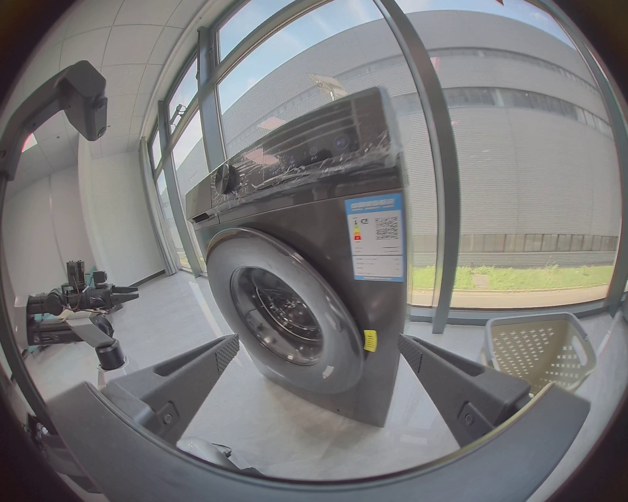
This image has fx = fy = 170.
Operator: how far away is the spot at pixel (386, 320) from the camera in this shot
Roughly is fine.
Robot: ~23 cm
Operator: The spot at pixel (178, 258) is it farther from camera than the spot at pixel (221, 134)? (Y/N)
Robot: Y
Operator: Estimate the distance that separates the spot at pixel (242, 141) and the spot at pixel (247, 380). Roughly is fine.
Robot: ~151 cm
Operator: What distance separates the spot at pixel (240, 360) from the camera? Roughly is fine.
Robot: ~78 cm
